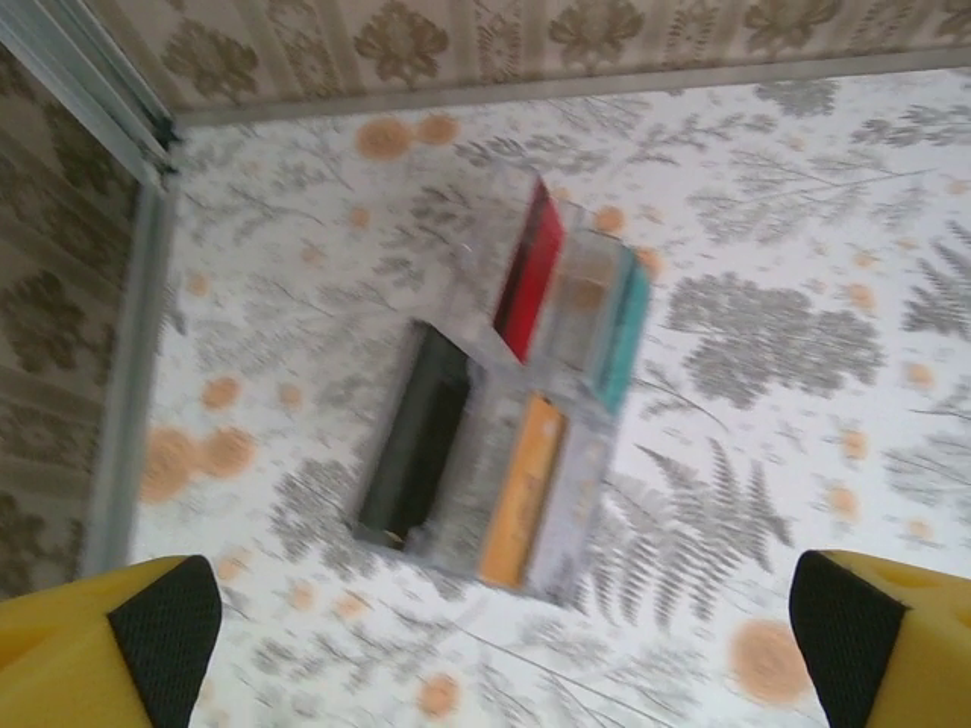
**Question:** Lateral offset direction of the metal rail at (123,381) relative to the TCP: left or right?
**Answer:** With respect to the fingers, the metal rail at (123,381) is located on the left.

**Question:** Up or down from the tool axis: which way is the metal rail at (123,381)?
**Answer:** In the tool frame, the vertical direction toward the metal rail at (123,381) is down.

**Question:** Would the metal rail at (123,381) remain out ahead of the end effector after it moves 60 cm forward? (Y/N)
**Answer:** N

